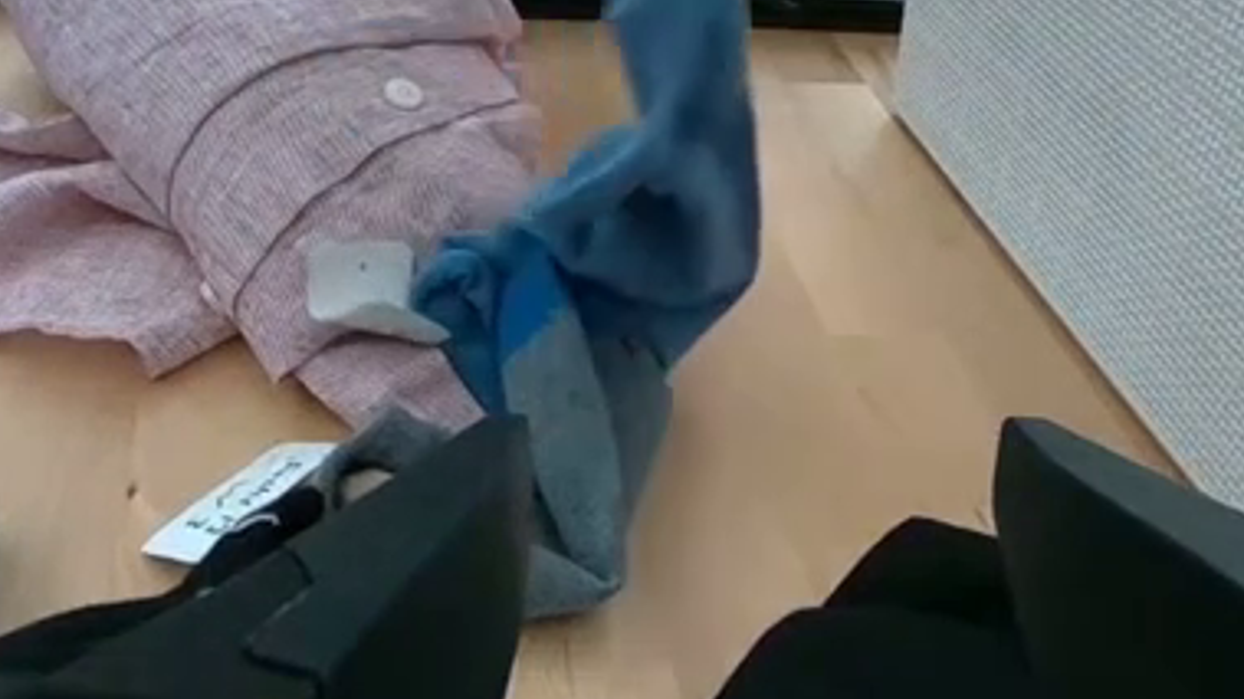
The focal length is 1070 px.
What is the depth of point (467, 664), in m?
0.083
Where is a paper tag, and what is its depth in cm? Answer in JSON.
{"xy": [172, 543], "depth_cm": 28.1}
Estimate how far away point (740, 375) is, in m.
0.376
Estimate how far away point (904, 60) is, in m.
0.515
